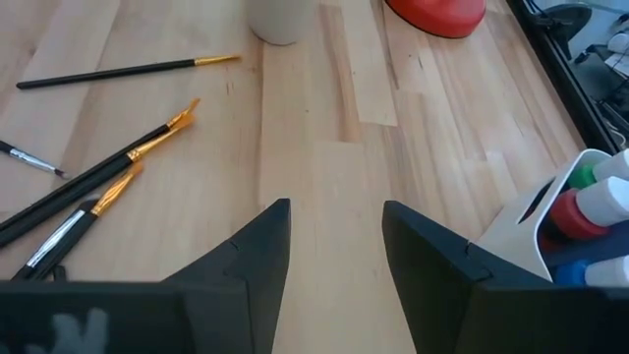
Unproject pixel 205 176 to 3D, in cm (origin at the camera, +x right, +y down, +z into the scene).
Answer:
(-8.0, -0.2, 24.1)

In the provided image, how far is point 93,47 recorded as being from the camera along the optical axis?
27.2cm

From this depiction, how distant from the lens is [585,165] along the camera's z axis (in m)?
0.235

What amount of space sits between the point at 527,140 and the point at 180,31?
1.262ft

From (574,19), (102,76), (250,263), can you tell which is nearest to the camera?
(250,263)

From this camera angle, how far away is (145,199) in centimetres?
22.3

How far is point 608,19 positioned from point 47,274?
3.866m

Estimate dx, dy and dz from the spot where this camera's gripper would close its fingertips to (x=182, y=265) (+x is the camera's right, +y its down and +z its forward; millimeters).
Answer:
(-95, 38, 99)

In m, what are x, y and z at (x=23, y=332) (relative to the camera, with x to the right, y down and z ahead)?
(-0.031, 0.016, 0.034)

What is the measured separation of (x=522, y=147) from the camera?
1.142ft

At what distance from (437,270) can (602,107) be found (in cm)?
262.4

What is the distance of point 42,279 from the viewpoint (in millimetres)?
184

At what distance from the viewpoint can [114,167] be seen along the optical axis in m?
0.223

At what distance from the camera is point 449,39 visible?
414 millimetres

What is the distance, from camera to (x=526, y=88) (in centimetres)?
40.4

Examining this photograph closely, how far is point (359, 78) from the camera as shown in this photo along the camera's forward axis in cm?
33.5

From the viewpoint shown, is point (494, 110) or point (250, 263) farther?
point (494, 110)

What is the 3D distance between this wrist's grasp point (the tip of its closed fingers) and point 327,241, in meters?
0.135

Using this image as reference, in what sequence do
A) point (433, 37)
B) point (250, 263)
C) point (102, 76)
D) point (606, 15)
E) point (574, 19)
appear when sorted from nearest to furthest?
point (250, 263)
point (102, 76)
point (433, 37)
point (574, 19)
point (606, 15)

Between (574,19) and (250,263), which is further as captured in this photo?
(574,19)

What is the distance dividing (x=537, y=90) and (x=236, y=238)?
1.548 ft

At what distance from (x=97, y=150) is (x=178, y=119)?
0.061 m

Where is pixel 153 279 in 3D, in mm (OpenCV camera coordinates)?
(-100, 64, 200)

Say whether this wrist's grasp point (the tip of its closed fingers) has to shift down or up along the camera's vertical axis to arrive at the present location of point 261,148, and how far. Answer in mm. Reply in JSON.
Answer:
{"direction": "up", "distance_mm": 43}

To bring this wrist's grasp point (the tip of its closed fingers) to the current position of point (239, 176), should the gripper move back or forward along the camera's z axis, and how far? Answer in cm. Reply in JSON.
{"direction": "forward", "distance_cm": 13.9}

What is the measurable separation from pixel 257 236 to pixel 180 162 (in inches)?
7.43

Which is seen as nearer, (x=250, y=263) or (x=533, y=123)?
(x=250, y=263)
